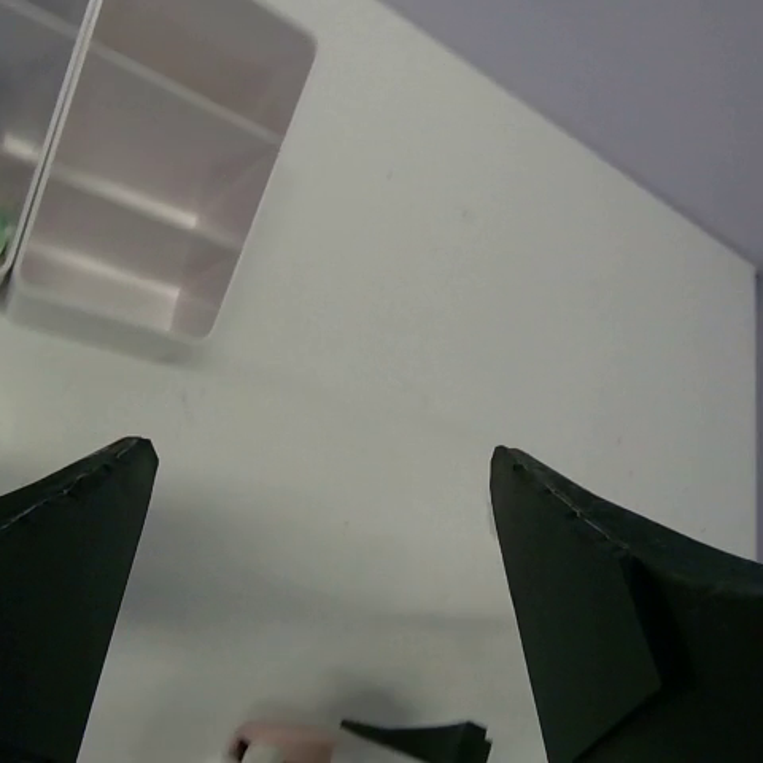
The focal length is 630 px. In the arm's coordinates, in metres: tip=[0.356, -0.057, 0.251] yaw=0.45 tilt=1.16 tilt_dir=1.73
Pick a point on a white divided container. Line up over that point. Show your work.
White divided container: pixel (158, 175)
Spot straight below the gripper: (91, 482)
Offset right in the picture ≈ 0.011 m
Offset up in the picture ≈ 0.167 m
Picture right, in the arm's axes = (cos(yaw), sin(yaw)) = (cos(0.45), sin(0.45)) = (0.900, 0.435)
Picture up, in the arm's axes = (-sin(yaw), cos(yaw)) = (-0.435, 0.900)
Move = offset right × picture right + offset up × picture up = 0.011 × (0.900, 0.435) + 0.167 × (-0.435, 0.900) = (-0.063, 0.155) m
Goal = tip + move = (0.356, -0.057) + (-0.063, 0.155) = (0.293, 0.098) m
Distance to move = √((-0.063)² + 0.155²) = 0.167 m
Already lined up (within 0.02 m)? 0.167 ≥ 0.02, so no
